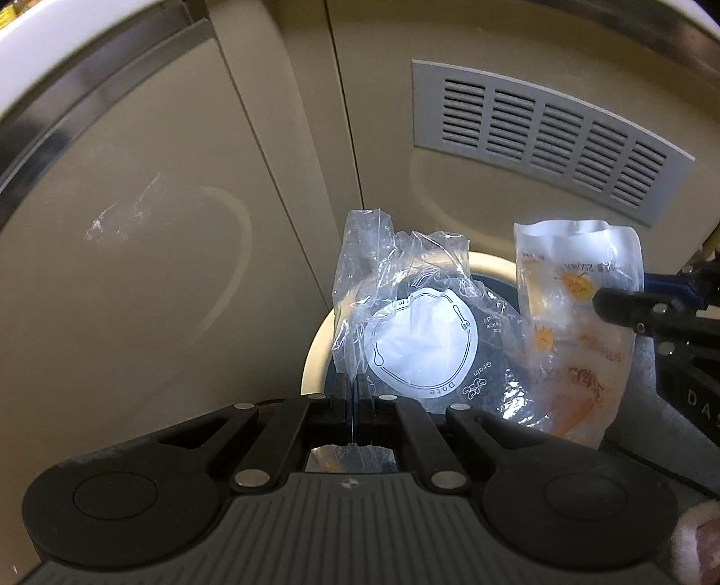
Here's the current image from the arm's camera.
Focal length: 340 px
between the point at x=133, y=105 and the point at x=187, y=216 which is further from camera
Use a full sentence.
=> Between the point at x=133, y=105 and the point at x=187, y=216, the more distant from the lens is the point at x=187, y=216.
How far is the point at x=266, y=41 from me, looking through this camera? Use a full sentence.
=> From where the picture was taken, the point at x=266, y=41 is about 0.197 metres away.
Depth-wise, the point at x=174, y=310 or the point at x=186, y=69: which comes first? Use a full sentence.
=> When the point at x=174, y=310 and the point at x=186, y=69 are compared by distance to the camera, the closer is the point at x=186, y=69.
